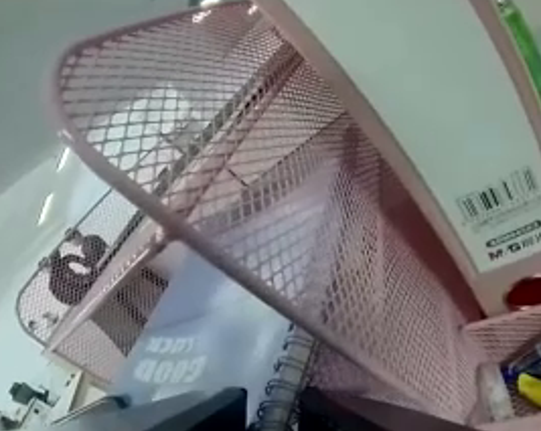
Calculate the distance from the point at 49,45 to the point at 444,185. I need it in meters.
3.996
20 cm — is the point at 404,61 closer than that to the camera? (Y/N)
Y.
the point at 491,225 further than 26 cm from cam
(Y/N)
N.
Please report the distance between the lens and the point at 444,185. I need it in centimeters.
10.7
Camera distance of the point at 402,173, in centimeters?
10.9
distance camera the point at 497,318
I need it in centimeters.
13.7
